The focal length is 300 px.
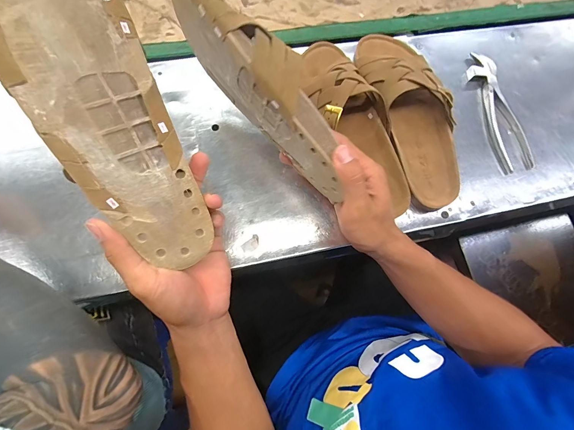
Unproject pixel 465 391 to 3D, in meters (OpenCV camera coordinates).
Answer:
(0.162, 0.160, 0.251)

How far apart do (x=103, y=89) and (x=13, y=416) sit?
244mm

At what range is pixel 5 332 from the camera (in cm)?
24.2

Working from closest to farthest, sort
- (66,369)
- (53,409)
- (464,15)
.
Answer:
1. (53,409)
2. (66,369)
3. (464,15)

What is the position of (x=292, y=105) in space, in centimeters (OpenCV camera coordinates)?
(0.7, -10.5, 29.1)

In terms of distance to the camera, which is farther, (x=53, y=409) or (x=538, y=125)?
(x=538, y=125)

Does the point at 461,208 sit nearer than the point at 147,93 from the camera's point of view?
No

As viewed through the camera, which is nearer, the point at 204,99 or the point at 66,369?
the point at 66,369

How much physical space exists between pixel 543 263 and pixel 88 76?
882mm

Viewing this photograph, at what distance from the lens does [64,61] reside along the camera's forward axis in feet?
0.785

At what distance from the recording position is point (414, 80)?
1.219 ft

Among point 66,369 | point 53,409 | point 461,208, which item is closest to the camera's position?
point 53,409

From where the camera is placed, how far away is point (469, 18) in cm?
49.1

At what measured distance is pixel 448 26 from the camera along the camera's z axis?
0.486m

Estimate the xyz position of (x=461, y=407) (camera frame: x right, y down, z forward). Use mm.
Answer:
(148, 164, 234)

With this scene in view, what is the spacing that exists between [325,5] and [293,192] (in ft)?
1.025

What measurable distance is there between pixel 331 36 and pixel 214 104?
207mm

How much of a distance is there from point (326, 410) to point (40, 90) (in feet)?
1.407

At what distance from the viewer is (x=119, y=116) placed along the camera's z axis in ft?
0.831

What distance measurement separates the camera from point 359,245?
12.10 inches

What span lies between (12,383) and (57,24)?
272 millimetres

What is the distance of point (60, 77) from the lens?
0.238 meters

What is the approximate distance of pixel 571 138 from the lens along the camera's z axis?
1.409 ft
